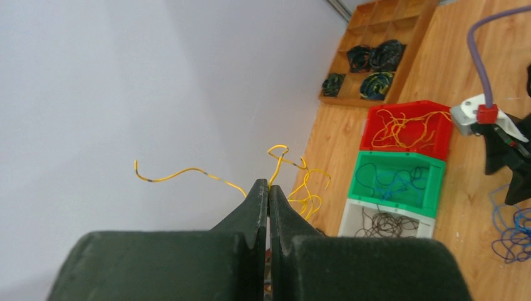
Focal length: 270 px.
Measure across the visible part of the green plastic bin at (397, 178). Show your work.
Actual size ≈ 18.3 cm
Edge pixels: (355, 169), (440, 189)
Apparent size = √((440 - 355)² + (189 - 169)²) = 87 px
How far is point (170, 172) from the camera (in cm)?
67.8
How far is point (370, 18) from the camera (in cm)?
85.1
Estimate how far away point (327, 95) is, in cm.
87.3
